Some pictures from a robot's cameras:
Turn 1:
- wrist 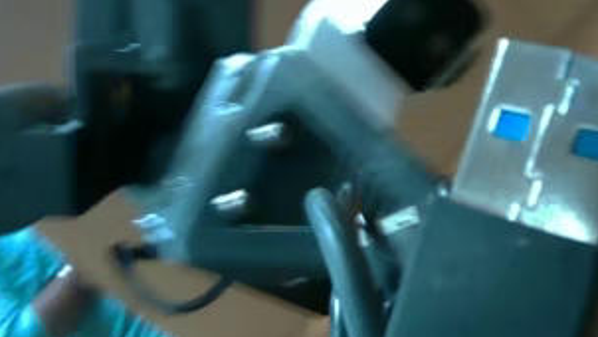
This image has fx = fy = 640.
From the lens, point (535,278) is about 8 centimetres away.
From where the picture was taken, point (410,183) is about 15 centimetres away.
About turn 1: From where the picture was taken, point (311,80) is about 18 centimetres away.
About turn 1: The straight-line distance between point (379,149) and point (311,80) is 3 centimetres.
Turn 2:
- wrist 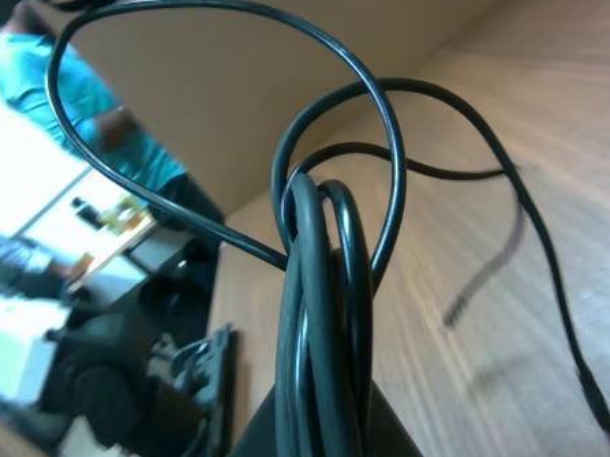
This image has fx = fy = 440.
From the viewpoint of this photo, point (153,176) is 142 centimetres away.
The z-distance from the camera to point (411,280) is 38 centimetres.
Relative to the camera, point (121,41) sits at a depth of 74 centimetres.
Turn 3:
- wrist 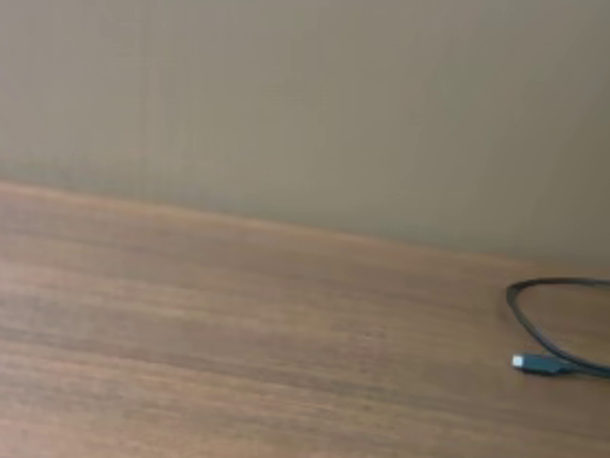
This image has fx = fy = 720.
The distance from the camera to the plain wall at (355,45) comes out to 58 centimetres.
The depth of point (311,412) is 40 centimetres.
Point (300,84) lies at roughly 60 centimetres from the camera.
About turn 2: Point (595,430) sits 21 centimetres from the camera.
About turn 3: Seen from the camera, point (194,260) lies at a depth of 56 centimetres.
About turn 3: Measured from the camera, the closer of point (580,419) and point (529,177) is point (580,419).
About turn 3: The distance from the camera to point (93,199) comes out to 65 centimetres.
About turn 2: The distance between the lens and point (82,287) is 218 centimetres.
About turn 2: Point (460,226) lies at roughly 39 centimetres from the camera.
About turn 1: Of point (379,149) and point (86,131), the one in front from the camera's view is point (379,149).
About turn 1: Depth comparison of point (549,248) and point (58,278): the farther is point (58,278).
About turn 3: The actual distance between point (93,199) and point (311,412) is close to 34 centimetres.
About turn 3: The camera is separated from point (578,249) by 62 centimetres.
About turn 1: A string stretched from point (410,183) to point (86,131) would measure 16 centimetres.
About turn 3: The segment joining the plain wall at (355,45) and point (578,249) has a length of 26 centimetres.
